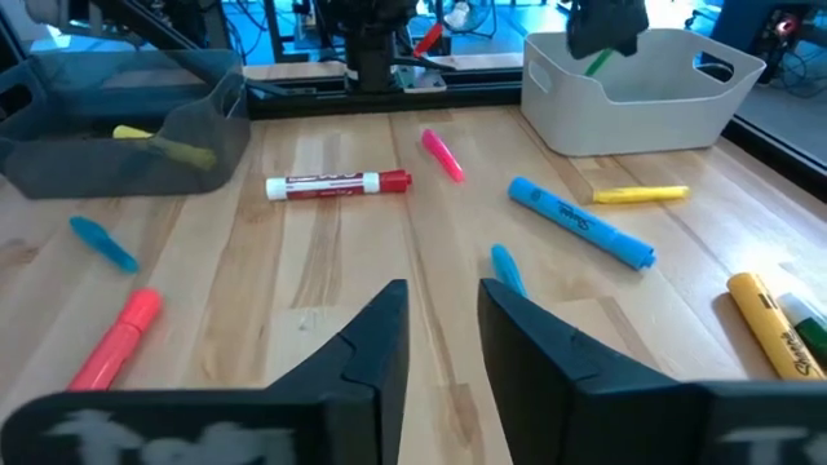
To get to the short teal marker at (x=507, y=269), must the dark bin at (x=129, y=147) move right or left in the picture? right
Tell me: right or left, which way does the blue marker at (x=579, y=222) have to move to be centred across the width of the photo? left
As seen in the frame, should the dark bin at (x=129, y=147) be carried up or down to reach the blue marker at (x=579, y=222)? down
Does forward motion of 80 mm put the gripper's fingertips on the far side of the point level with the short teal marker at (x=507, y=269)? no
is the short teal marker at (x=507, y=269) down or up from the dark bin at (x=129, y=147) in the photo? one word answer down
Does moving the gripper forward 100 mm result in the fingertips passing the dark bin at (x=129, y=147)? no
